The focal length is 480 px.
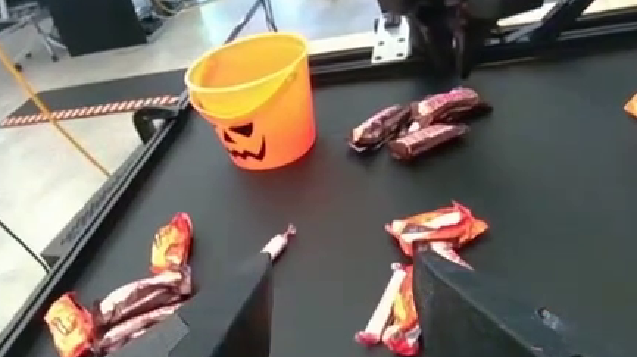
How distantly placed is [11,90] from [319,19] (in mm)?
2697

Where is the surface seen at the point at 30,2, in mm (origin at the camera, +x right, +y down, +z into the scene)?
(-2639, -1614, 4286)

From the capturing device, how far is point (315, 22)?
3.367 m

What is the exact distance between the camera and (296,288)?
0.409 meters

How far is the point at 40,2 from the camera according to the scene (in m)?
4.101

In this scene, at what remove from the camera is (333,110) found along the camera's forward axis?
0.645 meters

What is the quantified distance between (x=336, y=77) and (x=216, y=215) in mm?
301

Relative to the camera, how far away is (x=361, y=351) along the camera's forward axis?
348 millimetres

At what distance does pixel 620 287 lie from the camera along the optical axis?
0.345 metres

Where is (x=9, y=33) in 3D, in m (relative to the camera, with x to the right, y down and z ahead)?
(-3.170, -1.493, 4.782)

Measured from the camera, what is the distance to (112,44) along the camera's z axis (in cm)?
412.0

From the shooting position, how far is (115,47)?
4141 millimetres

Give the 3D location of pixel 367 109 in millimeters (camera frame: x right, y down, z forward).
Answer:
(62, -89, 624)

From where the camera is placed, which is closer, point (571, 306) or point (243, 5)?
point (571, 306)

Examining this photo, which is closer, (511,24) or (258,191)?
(258,191)

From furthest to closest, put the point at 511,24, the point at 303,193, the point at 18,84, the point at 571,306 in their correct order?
the point at 18,84 → the point at 511,24 → the point at 303,193 → the point at 571,306

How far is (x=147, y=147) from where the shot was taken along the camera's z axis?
2.118 feet

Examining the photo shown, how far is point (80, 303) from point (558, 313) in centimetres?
42.1

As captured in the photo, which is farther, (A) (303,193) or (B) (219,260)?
(A) (303,193)

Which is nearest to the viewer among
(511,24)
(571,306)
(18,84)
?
(571,306)

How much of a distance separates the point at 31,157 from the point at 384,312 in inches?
120.18

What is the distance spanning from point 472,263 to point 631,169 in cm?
17.9

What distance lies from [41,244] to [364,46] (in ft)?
6.262
